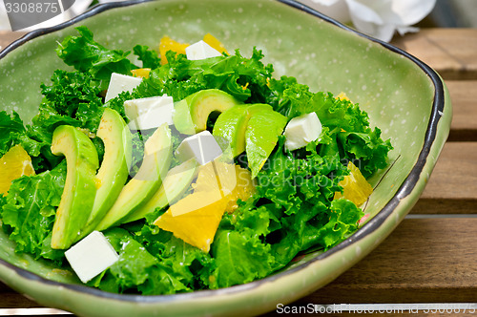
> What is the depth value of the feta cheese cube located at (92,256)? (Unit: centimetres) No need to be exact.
38 cm.
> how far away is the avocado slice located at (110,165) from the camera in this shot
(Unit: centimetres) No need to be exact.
42 cm.
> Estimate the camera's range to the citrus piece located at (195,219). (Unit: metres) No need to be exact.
0.39 m.
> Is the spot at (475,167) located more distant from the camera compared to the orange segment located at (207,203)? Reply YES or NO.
YES.
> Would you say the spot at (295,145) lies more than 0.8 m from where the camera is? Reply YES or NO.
NO.
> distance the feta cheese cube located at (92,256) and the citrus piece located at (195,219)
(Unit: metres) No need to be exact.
0.06 m.
